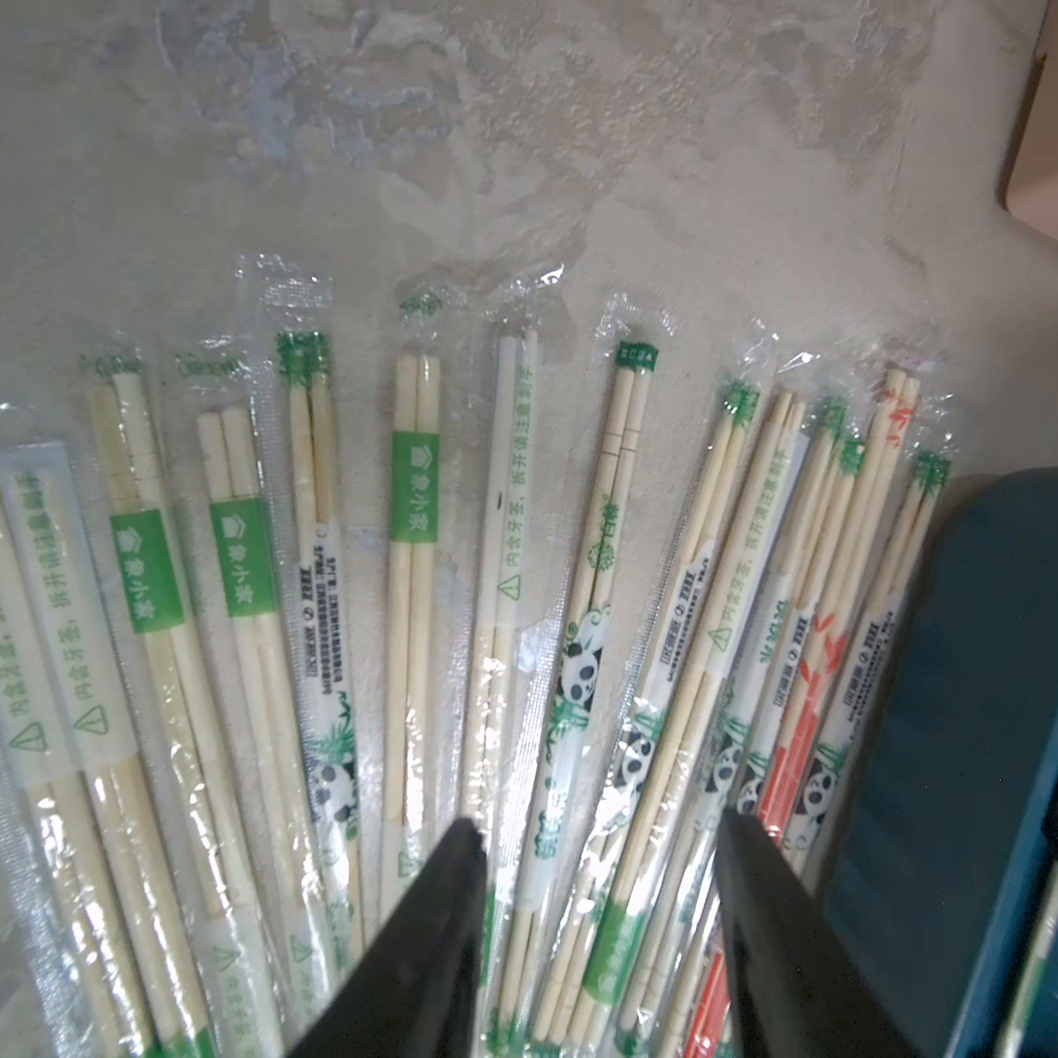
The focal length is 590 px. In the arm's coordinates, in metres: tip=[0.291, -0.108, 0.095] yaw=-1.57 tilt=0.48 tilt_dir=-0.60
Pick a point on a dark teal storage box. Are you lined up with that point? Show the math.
Dark teal storage box: pixel (1048, 548)
Spot straight below the gripper: (534, 677)
Error right in the picture ≈ 0.125 m
Error up in the picture ≈ 0.037 m
Picture right, in the arm's axes = (cos(yaw), sin(yaw)) = (cos(-1.57), sin(-1.57)) = (0.001, -1.000)
Picture up, in the arm's axes = (-sin(yaw), cos(yaw)) = (1.000, 0.001)
Move = error right × picture right + error up × picture up = 0.125 × (0.001, -1.000) + 0.037 × (1.000, 0.001) = (0.037, -0.125) m
New position = tip + move = (0.291, -0.108) + (0.037, -0.125) = (0.328, -0.233) m
Distance to move = √(0.037² + (-0.125)²) = 0.130 m
Lined up (within 0.02 m)? 0.130 ≥ 0.02, so no
